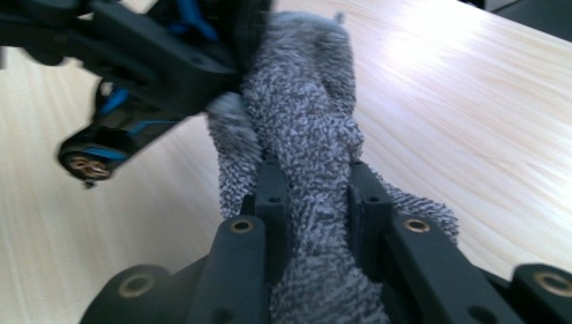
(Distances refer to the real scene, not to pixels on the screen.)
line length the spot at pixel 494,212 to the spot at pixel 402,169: 2.6 inches.
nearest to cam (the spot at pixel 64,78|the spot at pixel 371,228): The spot at pixel 371,228.
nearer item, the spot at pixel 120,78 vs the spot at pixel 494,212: The spot at pixel 120,78.
